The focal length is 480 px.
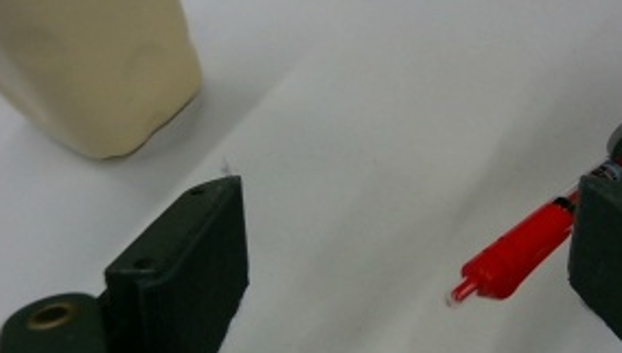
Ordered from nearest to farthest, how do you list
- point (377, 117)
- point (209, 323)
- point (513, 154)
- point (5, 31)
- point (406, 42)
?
point (209, 323), point (5, 31), point (513, 154), point (377, 117), point (406, 42)

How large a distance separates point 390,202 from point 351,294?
2.14 inches

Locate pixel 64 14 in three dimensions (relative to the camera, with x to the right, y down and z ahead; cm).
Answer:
(-9.5, -6.4, 19.8)

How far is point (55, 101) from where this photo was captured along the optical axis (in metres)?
0.229

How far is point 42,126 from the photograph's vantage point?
0.872 ft

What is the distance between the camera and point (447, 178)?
255 millimetres

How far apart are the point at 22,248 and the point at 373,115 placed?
19.4 centimetres

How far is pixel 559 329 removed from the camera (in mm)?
205

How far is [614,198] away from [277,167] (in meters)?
0.201

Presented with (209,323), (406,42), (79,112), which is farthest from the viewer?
(406,42)

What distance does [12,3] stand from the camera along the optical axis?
0.610ft

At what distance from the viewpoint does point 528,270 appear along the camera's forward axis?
14.5 cm

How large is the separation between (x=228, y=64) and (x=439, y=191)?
0.524 feet

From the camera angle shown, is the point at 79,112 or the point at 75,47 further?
the point at 79,112

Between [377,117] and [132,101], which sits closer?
[132,101]

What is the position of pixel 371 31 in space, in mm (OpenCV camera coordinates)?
(42, -100, 326)

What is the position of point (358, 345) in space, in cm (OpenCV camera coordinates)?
(2.1, 7.5, 21.0)

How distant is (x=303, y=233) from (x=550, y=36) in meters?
0.226

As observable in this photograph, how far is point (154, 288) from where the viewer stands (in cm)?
6.8

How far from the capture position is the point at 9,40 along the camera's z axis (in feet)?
0.653

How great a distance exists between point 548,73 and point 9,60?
29.3 cm

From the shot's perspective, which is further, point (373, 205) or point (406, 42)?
point (406, 42)

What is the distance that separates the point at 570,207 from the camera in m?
0.155
